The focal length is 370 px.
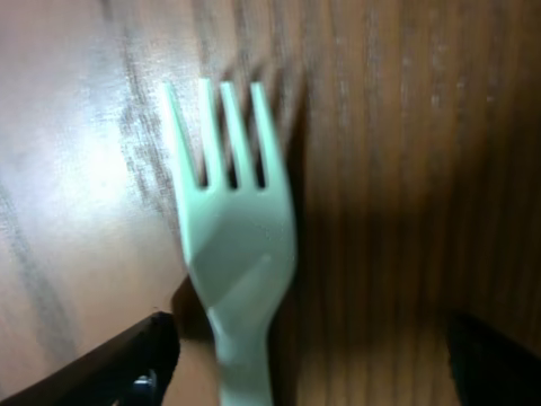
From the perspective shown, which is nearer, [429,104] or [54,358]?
[429,104]

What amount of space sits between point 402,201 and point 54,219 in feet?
0.27

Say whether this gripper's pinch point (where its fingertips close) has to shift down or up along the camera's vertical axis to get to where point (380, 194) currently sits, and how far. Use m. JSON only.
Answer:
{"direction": "up", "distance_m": 0.036}

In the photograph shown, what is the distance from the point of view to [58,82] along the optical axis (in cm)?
8.1

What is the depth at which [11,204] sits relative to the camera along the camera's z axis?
0.309 ft

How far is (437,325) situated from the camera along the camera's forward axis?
0.295 feet

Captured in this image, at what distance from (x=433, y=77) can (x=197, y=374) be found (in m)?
0.10

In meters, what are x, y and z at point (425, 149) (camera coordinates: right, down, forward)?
(0.033, -0.011, 0.074)

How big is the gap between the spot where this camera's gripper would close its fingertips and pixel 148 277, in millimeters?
43

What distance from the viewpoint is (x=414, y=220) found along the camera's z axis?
0.08 meters

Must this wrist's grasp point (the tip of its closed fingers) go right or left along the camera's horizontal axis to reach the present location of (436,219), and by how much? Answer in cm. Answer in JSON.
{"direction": "right", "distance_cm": 2.8}

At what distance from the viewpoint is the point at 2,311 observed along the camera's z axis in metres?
0.11

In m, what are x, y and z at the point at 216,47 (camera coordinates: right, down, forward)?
(-0.010, -0.030, 0.073)

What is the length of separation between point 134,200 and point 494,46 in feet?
0.27

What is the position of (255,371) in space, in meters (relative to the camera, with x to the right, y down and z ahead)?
(-0.004, 0.043, 0.095)

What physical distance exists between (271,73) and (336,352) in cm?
7.3

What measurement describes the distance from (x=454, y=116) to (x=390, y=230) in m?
0.03

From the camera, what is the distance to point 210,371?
0.11 meters

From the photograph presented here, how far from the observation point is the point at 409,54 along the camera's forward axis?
68 millimetres

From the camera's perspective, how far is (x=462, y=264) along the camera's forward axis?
83 mm

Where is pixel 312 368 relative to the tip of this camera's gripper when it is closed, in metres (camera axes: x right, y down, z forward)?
(0.003, 0.012, 0.007)

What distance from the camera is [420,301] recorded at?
8.8cm

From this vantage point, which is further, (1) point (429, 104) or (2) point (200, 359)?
(2) point (200, 359)

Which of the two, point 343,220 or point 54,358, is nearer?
point 343,220
